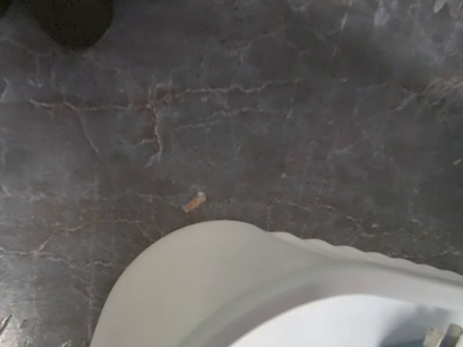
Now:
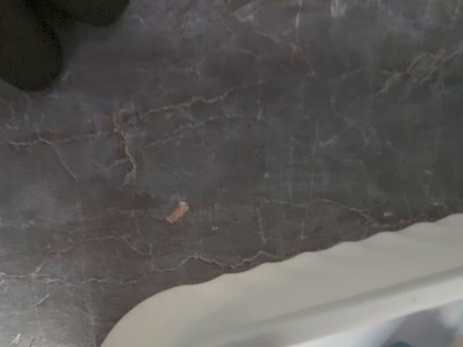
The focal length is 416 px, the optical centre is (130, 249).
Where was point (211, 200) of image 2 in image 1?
[227, 194]
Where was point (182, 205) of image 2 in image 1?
[200, 196]
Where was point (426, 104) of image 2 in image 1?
[429, 127]
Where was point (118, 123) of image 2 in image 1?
[152, 99]
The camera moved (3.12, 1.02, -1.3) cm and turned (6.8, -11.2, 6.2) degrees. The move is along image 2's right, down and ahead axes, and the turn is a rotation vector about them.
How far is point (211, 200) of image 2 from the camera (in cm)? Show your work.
Match in image 1: (227, 194)
Lens distortion: small
With the camera's turn undone = (227, 194) rotated by (-6.8, 11.2, -6.2) degrees = (312, 226)
Shift in x = 312 − 211 = 101 px
Pixels from centre = 312 − 130 = 182 px
Depth = (focal length × move right − pixels from centre × move ahead) / shift = (416 × 3.12 − 182 × (-1.3)) / 101 = (1297.92 − (-236.6)) / 101 = 1534.52 / 101 = 15.2 cm
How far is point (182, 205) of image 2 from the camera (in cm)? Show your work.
Match in image 1: (200, 196)
Lens distortion: small
With the camera's turn undone = (200, 196) rotated by (-6.8, 11.2, -6.2) degrees = (283, 232)
Shift in x = 283 − 182 = 101 px
Pixels from centre = 283 − 130 = 153 px
Depth = (focal length × move right − pixels from centre × move ahead) / shift = (416 × 3.12 − 153 × (-1.3)) / 101 = (1297.92 − (-198.9)) / 101 = 1496.82 / 101 = 14.8 cm
